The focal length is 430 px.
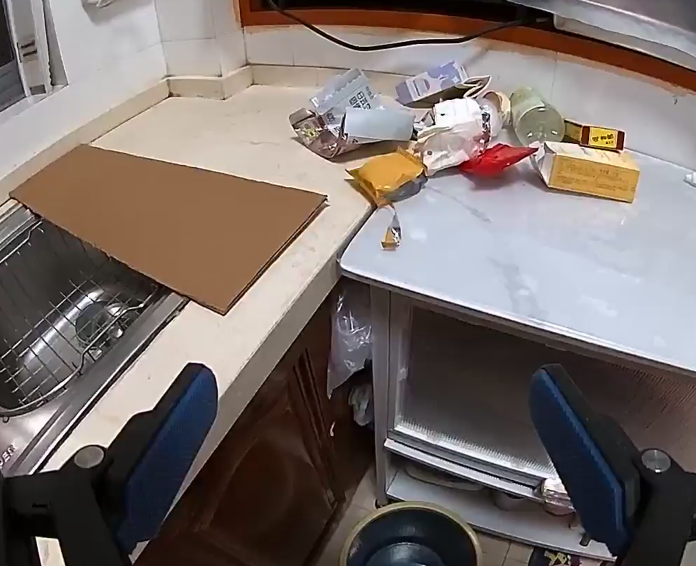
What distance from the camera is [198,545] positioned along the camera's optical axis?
34.0 cm

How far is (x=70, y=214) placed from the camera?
458mm

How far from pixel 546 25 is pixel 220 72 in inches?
22.19

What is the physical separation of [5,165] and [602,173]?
857 millimetres

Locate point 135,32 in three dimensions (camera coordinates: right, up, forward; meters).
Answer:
(-0.411, 0.461, 0.642)

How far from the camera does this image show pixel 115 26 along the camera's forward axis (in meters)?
0.599

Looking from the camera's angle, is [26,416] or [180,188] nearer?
[26,416]

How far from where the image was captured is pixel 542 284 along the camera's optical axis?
1.120 ft

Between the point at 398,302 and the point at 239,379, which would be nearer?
the point at 239,379

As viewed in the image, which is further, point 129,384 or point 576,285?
point 576,285

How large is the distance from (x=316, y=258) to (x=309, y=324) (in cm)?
7.4

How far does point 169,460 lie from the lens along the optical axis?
0.278ft

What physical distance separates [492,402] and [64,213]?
57.3 cm

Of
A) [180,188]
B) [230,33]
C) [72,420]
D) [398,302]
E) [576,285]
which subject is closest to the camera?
[72,420]

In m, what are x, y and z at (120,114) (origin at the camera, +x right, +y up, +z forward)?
(-0.429, 0.303, 0.681)

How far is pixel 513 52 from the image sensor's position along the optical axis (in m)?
0.520

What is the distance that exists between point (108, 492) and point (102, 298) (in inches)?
19.21

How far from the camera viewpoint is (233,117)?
25.28 inches

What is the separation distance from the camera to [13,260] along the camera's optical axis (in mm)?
446

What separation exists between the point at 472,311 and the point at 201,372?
0.265m

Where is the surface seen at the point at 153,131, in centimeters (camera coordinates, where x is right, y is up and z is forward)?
(-32.6, 24.4, 63.2)

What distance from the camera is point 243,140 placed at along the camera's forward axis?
0.569 meters

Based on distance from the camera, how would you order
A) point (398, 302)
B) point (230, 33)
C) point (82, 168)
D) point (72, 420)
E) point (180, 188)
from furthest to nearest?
point (230, 33) > point (82, 168) > point (180, 188) > point (398, 302) > point (72, 420)
